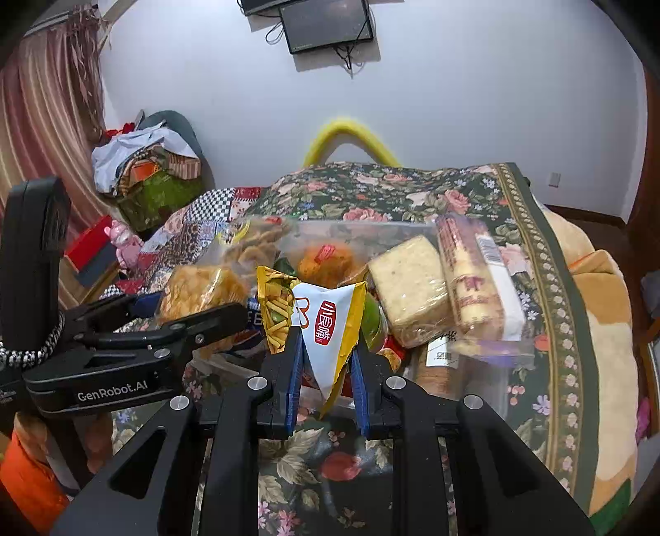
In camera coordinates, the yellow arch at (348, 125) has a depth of 110.8 cm.
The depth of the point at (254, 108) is 112.8 cm.
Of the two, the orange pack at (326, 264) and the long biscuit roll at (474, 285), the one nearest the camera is the long biscuit roll.
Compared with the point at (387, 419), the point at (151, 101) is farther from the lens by 105.0 cm.
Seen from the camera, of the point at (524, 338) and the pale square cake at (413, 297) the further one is the pale square cake at (413, 297).
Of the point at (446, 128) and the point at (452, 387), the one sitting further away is the point at (446, 128).
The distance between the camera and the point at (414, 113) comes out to 99.4 cm.
